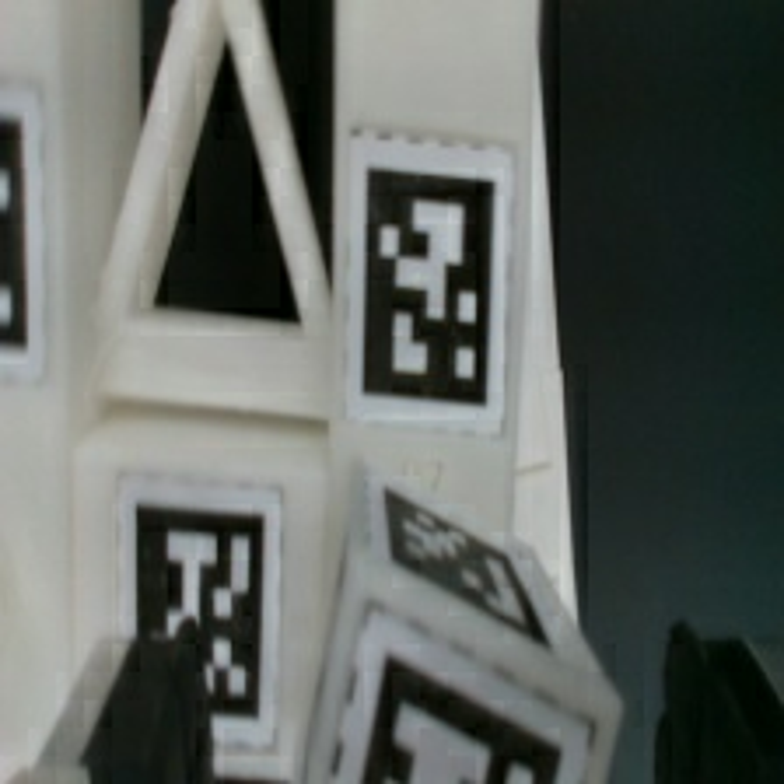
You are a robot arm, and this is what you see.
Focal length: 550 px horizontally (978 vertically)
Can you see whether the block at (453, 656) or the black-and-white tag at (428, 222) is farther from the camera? It's the black-and-white tag.
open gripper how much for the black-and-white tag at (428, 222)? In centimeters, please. Looks like 2.4 cm.
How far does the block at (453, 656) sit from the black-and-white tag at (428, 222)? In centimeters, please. About 4.1 cm apart.
